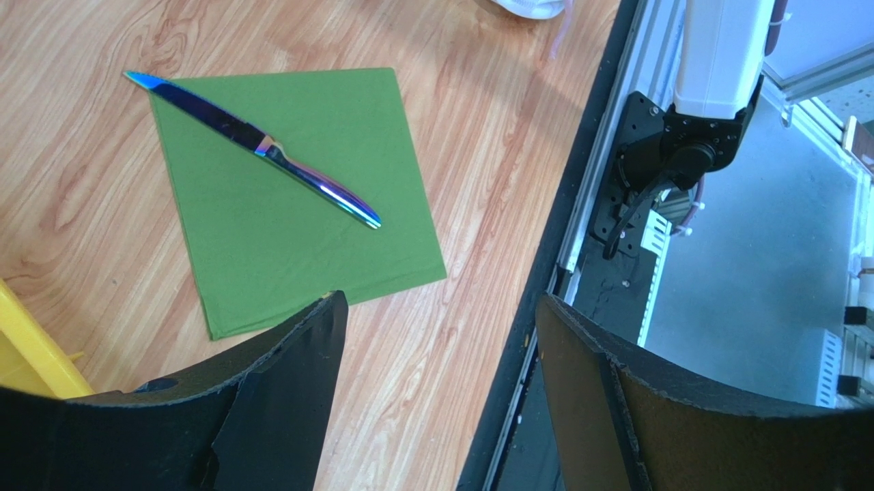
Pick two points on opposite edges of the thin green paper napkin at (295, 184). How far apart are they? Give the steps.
True size ~ 19.9 cm
Edge pixels: (179, 214), (415, 154)
Apparent size = sqrt((415 - 179)**2 + (214 - 154)**2) = 244 px
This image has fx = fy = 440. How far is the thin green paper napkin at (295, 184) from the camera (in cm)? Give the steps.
Distance from the camera = focal length * true size / apparent size = 440 * 19.9 / 244 = 35.9 cm
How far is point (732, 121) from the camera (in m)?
0.37
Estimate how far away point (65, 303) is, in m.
0.29
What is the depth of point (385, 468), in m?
0.37
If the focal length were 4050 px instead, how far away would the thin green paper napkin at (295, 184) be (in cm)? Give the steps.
Distance from the camera = focal length * true size / apparent size = 4050 * 19.9 / 244 = 330.3 cm
